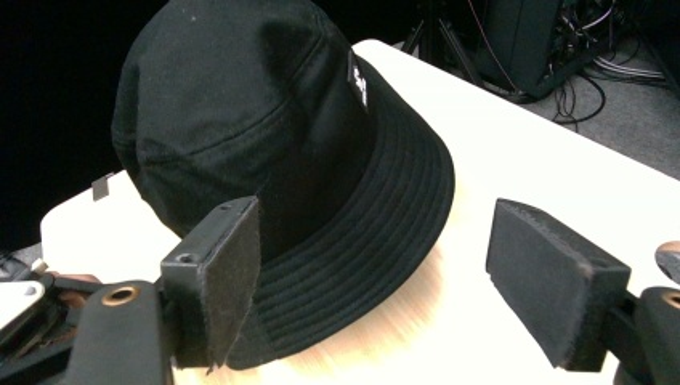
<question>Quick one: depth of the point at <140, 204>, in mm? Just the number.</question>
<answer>472</answer>
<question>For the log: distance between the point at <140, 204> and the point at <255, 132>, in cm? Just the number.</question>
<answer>38.1</answer>
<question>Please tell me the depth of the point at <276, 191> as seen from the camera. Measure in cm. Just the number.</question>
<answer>18.7</answer>
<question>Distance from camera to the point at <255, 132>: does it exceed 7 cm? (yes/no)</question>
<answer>Yes.</answer>
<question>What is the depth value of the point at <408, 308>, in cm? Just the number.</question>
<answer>31.4</answer>
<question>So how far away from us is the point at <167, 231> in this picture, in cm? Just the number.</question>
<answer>43.2</answer>
